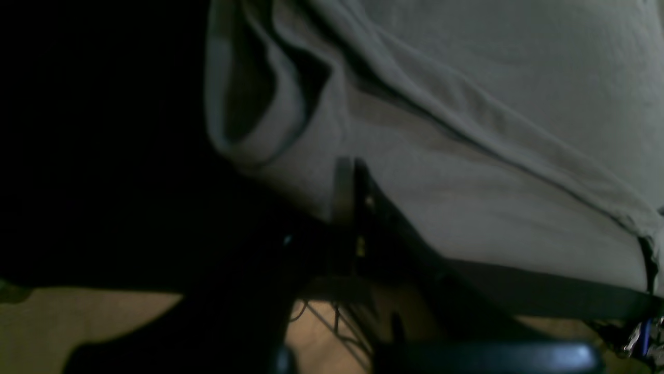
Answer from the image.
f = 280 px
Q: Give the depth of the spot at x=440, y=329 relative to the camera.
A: Roughly 5.5 centimeters.
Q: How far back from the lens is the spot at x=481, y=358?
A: Roughly 4.3 centimeters.
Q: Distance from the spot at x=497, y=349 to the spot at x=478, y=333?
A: Roughly 0.8 centimeters.
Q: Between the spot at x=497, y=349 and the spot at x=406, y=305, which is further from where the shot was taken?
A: The spot at x=406, y=305.
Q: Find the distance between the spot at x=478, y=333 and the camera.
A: Roughly 5.1 centimeters.
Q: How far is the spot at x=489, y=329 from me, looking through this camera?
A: Roughly 5.2 centimeters.
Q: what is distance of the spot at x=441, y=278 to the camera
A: Roughly 6.3 centimeters.
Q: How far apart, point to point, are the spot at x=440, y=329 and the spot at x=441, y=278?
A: Roughly 1.1 centimeters.
